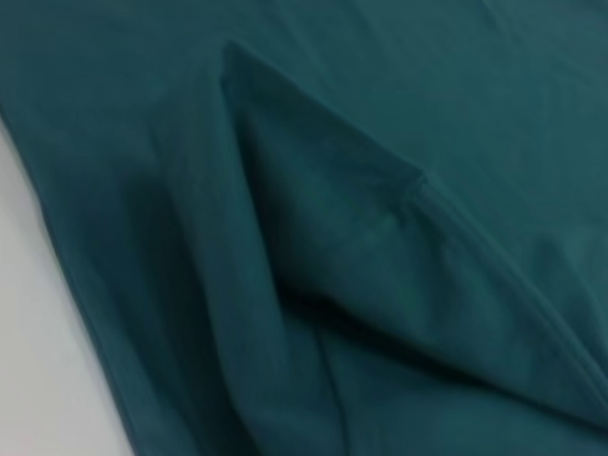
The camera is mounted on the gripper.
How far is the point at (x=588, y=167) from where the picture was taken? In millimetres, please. 442 mm
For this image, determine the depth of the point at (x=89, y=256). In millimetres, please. 278 mm
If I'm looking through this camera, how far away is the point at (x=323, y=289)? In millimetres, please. 272 mm
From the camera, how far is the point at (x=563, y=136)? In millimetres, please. 460 mm
